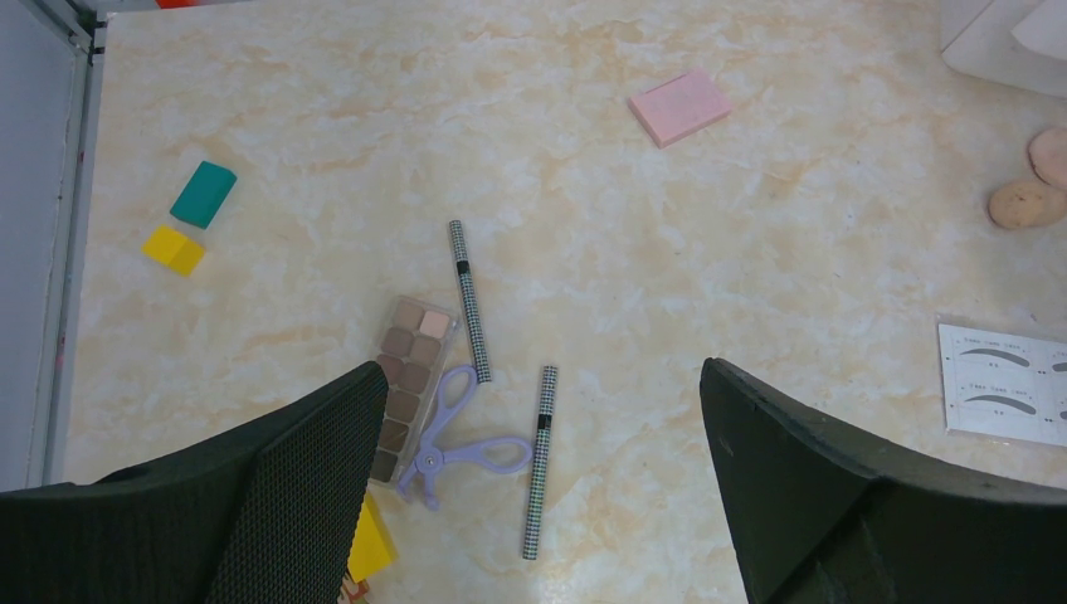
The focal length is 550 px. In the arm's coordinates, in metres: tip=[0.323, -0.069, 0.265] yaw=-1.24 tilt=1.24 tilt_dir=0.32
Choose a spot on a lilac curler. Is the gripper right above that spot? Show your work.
Lilac curler: pixel (432, 458)
Where the gripper would land: (531, 457)
Offset right in the picture: about -0.067 m
Offset up in the picture: about -0.002 m
Picture right, in the arm's axes = (cos(yaw), sin(yaw)) = (cos(-1.24), sin(-1.24)) = (0.325, -0.946)
Picture up, in the arm's axes = (-sin(yaw), cos(yaw)) = (0.946, 0.325)
Move = offset right * picture right + offset up * picture up = -0.067 * (0.325, -0.946) + (-0.002) * (0.946, 0.325) = (-0.024, 0.063) m
New position = tip + move = (0.323, -0.069) + (-0.024, 0.063) = (0.299, -0.006) m
Distance to move = sqrt((-0.024)^2 + 0.063^2) = 0.067 m
Lined up (within 0.02 m)? 0.067 >= 0.02, so no
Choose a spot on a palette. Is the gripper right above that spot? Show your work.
Palette: pixel (413, 342)
Where the gripper would land: (531, 457)
Offset right in the picture: about -0.088 m
Offset up in the picture: about 0.081 m
Picture right, in the arm's axes = (cos(yaw), sin(yaw)) = (cos(-1.24), sin(-1.24)) = (0.325, -0.946)
Picture up, in the arm's axes = (-sin(yaw), cos(yaw)) = (0.946, 0.325)
Move = offset right * picture right + offset up * picture up = -0.088 * (0.325, -0.946) + 0.081 * (0.946, 0.325) = (0.048, 0.110) m
New position = tip + move = (0.323, -0.069) + (0.048, 0.110) = (0.371, 0.041) m
Distance to move = sqrt(0.048^2 + 0.110^2) = 0.120 m
Lined up (within 0.02 m)? 0.120 >= 0.02, so no
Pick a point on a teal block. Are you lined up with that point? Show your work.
Teal block: pixel (201, 198)
Where the gripper would land: (531, 457)
Offset right in the picture: about -0.258 m
Offset up in the picture: about 0.189 m
Picture right, in the arm's axes = (cos(yaw), sin(yaw)) = (cos(-1.24), sin(-1.24)) = (0.325, -0.946)
Picture up, in the arm's axes = (-sin(yaw), cos(yaw)) = (0.946, 0.325)
Move = offset right * picture right + offset up * picture up = -0.258 * (0.325, -0.946) + 0.189 * (0.946, 0.325) = (0.095, 0.305) m
New position = tip + move = (0.323, -0.069) + (0.095, 0.305) = (0.418, 0.236) m
Distance to move = sqrt(0.095^2 + 0.305^2) = 0.319 m
Lined up (within 0.02 m)? 0.319 >= 0.02, so no
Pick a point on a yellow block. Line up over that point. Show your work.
Yellow block: pixel (167, 246)
Where the gripper would land: (531, 457)
Offset right in the picture: about -0.266 m
Offset up in the picture: about 0.142 m
Picture right, in the arm's axes = (cos(yaw), sin(yaw)) = (cos(-1.24), sin(-1.24)) = (0.325, -0.946)
Picture up, in the arm's axes = (-sin(yaw), cos(yaw)) = (0.946, 0.325)
Move = offset right * picture right + offset up * picture up = -0.266 * (0.325, -0.946) + 0.142 * (0.946, 0.325) = (0.048, 0.298) m
New position = tip + move = (0.323, -0.069) + (0.048, 0.298) = (0.371, 0.229) m
Distance to move = sqrt(0.048^2 + 0.298^2) = 0.302 m
Lined up to begin with (within 0.02 m)? 0.302 >= 0.02, so no
